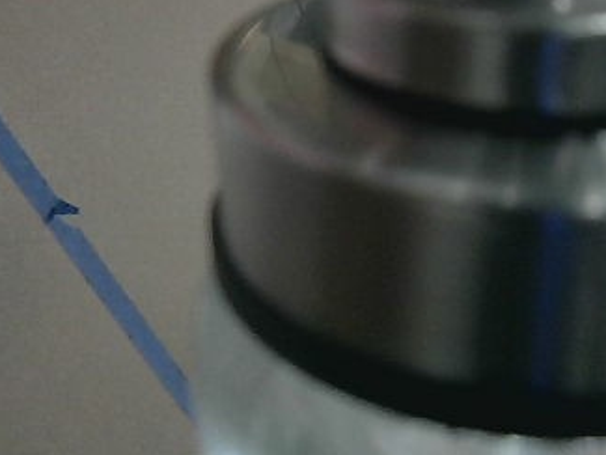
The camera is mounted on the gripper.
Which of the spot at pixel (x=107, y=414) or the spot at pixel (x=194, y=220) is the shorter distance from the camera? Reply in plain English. The closer one is the spot at pixel (x=107, y=414).
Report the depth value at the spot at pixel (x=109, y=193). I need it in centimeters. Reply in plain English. 29.0 cm or so.
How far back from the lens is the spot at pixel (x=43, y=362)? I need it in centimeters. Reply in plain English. Its depth is about 25.3 cm.
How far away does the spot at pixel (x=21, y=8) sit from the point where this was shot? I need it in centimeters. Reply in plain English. 27.1 cm or so.
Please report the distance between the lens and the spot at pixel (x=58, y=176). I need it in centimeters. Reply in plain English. Close to 27.2 cm.
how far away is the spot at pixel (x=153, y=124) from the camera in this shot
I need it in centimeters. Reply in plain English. I'd estimate 31.9 cm.
